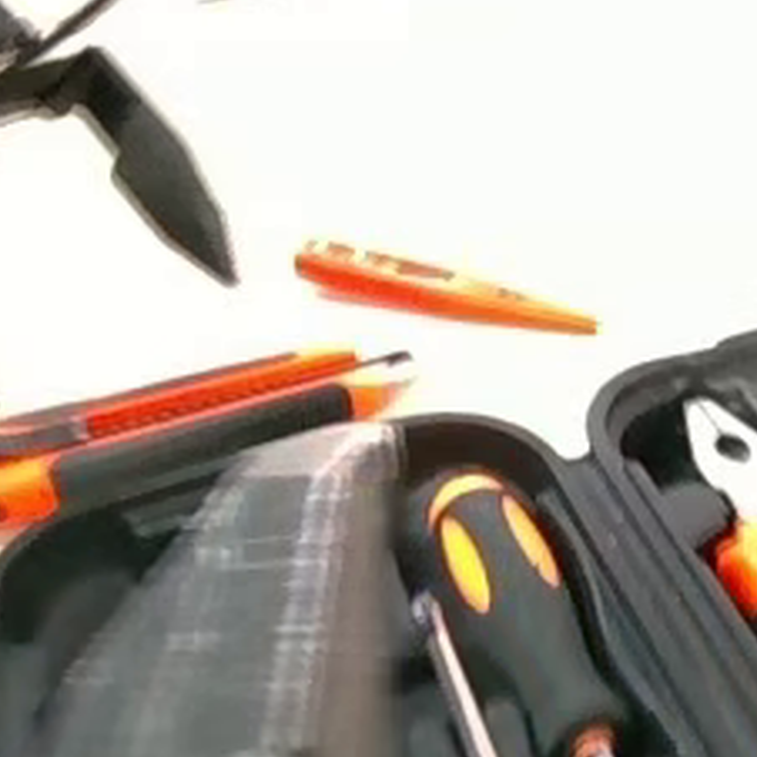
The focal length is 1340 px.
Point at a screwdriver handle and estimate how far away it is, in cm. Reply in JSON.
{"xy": [484, 551], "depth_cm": 30.4}
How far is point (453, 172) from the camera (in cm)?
50.8
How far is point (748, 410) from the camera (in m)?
0.347
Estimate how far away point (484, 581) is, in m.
0.298
